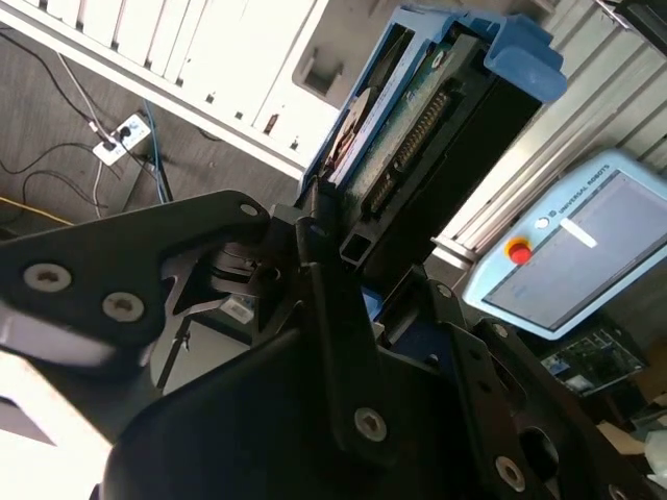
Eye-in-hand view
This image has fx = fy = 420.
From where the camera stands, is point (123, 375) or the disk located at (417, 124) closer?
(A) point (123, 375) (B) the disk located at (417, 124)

A

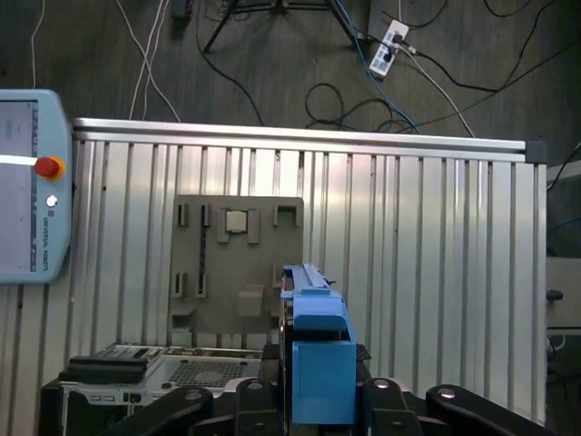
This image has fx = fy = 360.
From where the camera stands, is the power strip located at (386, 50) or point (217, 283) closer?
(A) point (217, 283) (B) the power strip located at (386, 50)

A

